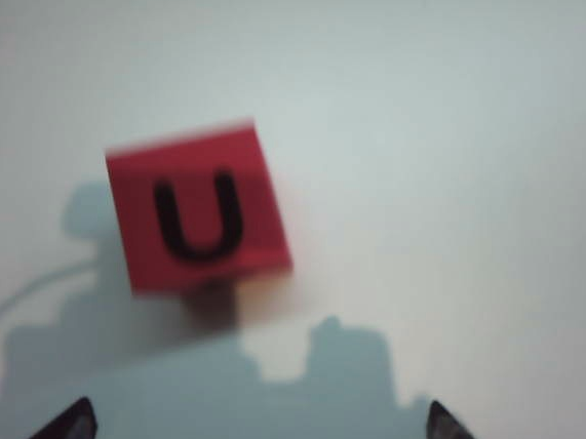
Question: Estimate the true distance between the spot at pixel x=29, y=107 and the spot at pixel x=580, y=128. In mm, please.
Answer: 243 millimetres

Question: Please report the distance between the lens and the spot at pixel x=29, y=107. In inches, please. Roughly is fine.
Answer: 8 inches

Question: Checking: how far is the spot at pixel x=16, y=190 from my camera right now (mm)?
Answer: 207 millimetres

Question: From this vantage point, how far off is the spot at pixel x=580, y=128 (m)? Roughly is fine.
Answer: 0.20 metres

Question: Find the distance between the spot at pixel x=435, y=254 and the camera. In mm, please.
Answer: 193 millimetres

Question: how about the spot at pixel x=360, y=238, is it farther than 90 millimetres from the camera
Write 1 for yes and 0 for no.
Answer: 1

